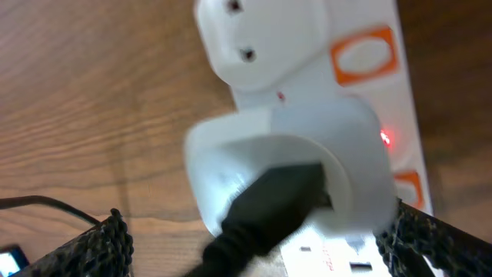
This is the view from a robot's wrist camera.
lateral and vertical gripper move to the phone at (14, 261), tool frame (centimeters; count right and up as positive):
(-28.3, -19.5)
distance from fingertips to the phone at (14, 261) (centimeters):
37.2
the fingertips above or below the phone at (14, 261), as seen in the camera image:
above
